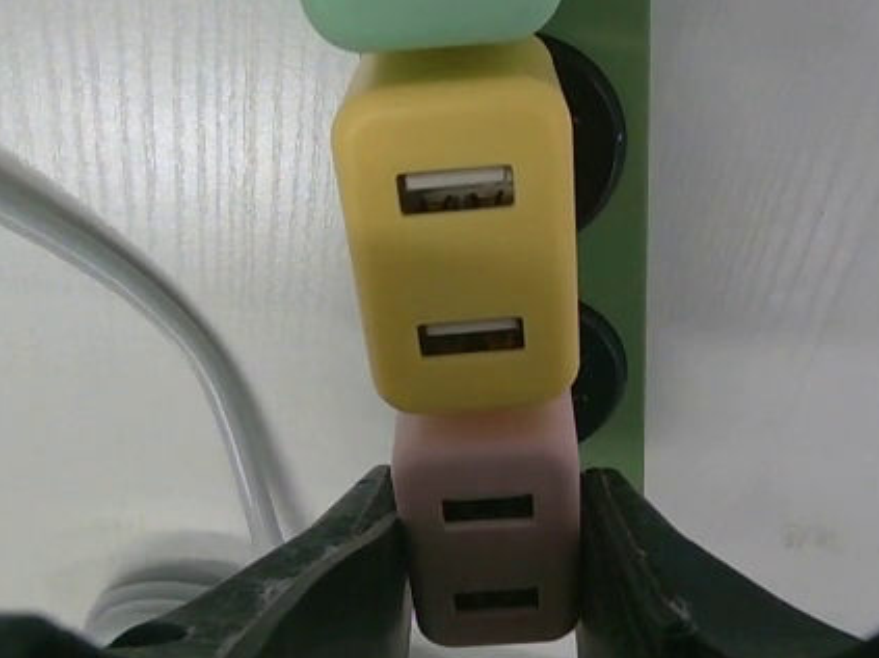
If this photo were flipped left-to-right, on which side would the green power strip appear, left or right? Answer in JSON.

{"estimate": "left"}

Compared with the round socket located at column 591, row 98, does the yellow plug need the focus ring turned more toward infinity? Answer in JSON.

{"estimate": "no"}

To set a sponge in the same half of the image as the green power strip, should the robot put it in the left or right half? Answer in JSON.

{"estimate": "right"}

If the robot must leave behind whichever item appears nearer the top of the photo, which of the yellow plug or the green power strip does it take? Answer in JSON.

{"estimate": "the yellow plug"}

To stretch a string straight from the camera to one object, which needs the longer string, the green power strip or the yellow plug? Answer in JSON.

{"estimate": "the green power strip"}

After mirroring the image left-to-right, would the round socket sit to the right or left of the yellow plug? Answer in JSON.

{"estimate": "left"}

